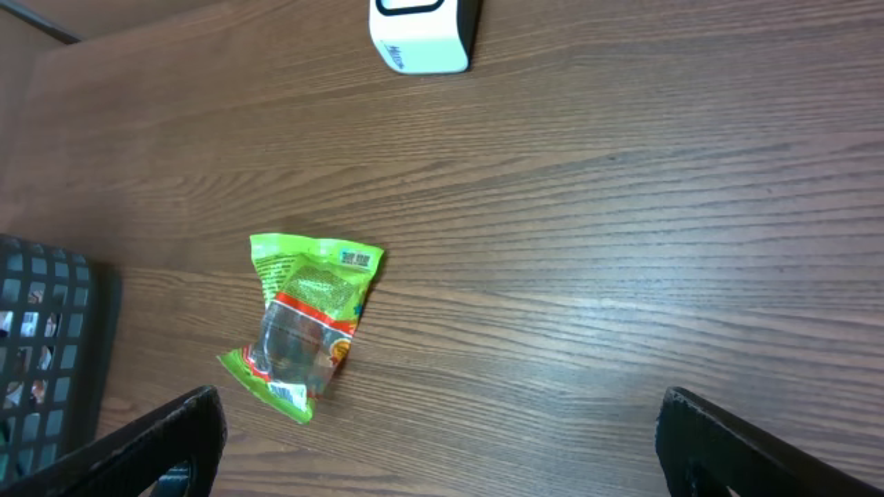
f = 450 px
Input: Taking the green packet at <314, 271> as zero, is the gripper's sideways error toward the camera's left or right? Format: JSON
Output: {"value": "right"}
Input: From the camera's point of view, which way should the gripper move to reach the green packet at <314, 271>, left or right? Format: JSON
Output: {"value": "left"}
